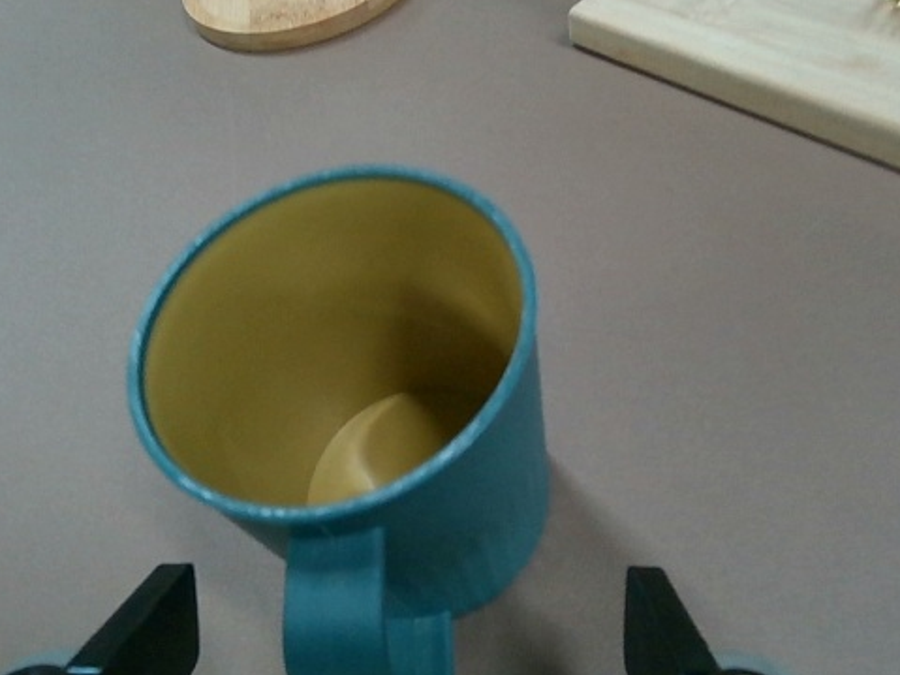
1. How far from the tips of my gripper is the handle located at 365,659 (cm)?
That's about 4.5 cm.
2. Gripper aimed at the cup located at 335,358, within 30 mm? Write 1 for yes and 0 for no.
0
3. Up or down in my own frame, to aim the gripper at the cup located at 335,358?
Move the gripper up.
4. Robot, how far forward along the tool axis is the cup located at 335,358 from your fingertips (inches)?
The cup located at 335,358: 2.0 in.
